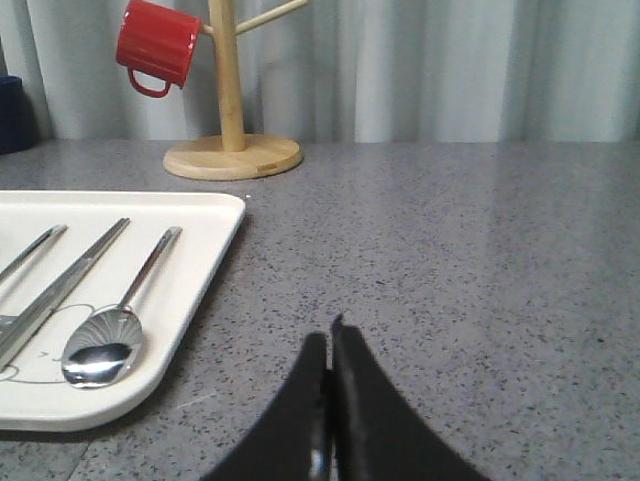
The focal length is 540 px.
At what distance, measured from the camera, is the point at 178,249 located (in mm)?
389

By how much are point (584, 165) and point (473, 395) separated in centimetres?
39.8

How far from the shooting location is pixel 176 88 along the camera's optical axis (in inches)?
25.78

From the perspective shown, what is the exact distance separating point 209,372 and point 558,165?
0.442 metres

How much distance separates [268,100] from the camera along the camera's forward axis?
65.2cm

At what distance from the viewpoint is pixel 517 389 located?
253mm

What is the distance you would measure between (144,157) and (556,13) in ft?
1.579

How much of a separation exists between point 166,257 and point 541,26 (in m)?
0.483

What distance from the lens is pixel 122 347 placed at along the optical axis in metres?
0.270

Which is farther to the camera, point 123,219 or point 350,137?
point 350,137

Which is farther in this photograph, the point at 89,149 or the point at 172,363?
the point at 89,149

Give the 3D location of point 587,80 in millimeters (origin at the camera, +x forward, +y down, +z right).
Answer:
(611, -181, 303)

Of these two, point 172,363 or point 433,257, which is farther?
point 433,257

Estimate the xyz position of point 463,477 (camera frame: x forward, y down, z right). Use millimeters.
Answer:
(65, 28, 17)

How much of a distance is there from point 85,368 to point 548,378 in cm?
21.8

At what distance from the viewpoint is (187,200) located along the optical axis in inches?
17.92

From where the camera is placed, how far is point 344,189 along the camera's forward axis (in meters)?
0.502

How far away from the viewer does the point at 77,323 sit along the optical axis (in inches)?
12.08

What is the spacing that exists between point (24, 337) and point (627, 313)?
329 millimetres

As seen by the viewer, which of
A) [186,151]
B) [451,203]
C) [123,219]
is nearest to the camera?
[123,219]

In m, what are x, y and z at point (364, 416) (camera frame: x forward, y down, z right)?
(0.080, 0.026, 0.007)

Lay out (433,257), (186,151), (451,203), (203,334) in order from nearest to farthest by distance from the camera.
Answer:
(203,334)
(433,257)
(451,203)
(186,151)

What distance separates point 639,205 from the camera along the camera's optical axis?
45.4 cm
